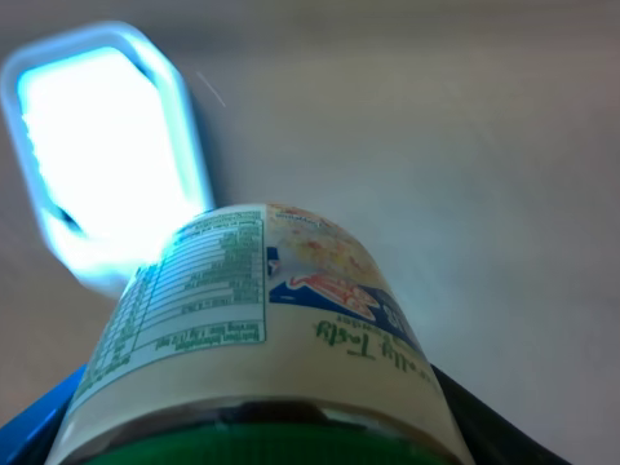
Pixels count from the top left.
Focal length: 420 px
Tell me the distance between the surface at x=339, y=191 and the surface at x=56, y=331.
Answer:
20.9cm
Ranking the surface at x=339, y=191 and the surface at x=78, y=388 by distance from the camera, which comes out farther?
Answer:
The surface at x=339, y=191
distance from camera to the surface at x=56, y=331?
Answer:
26.5cm
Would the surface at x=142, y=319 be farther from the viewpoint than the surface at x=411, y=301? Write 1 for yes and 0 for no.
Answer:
0
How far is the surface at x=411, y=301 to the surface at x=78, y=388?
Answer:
20.6cm
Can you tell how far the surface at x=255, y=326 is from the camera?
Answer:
6.9cm
